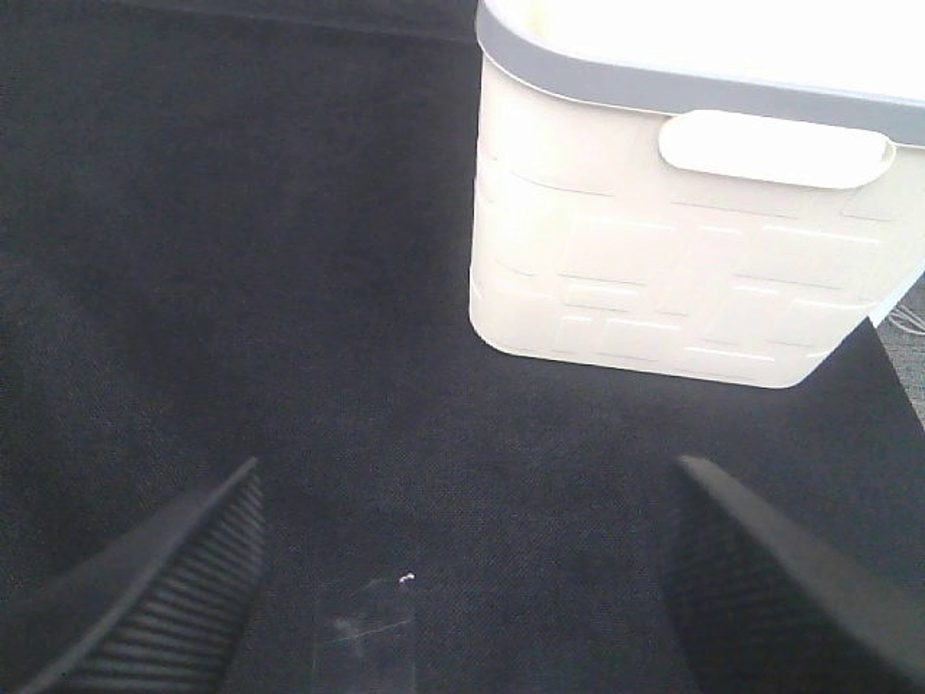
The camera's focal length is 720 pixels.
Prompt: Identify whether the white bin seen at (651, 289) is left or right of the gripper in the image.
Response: Right

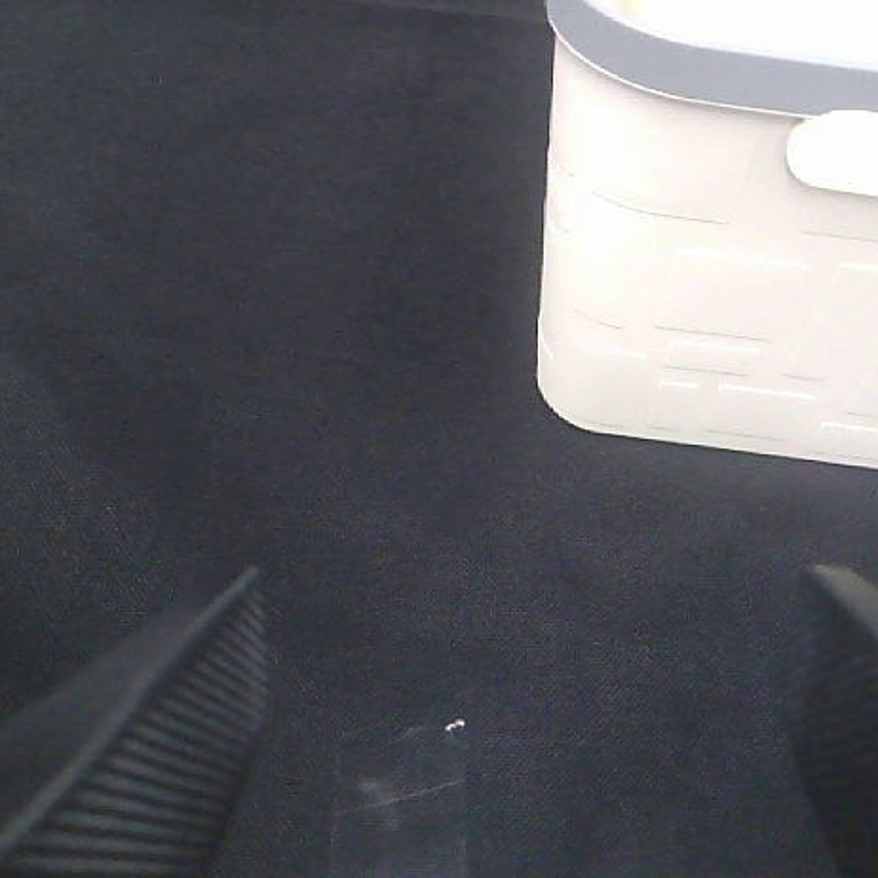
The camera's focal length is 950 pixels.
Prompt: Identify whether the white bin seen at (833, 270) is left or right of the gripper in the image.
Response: Right

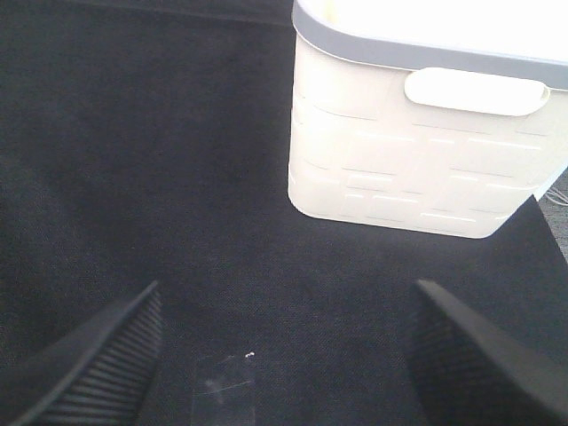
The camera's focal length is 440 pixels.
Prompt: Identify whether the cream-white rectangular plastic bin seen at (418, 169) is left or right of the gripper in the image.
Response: Right

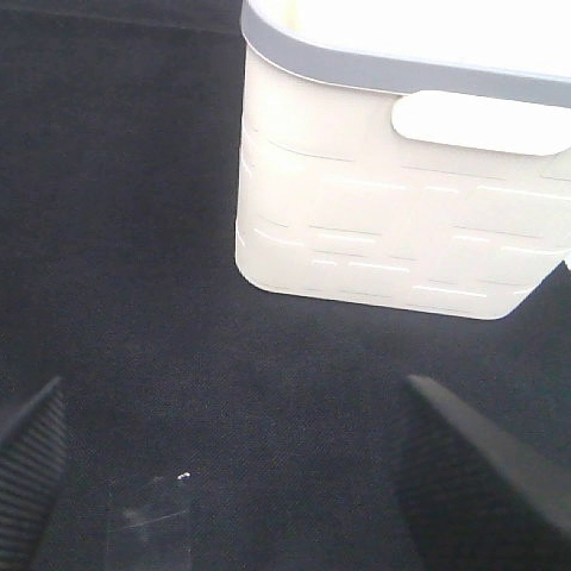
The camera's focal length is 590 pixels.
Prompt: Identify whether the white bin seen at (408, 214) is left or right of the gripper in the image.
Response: Right

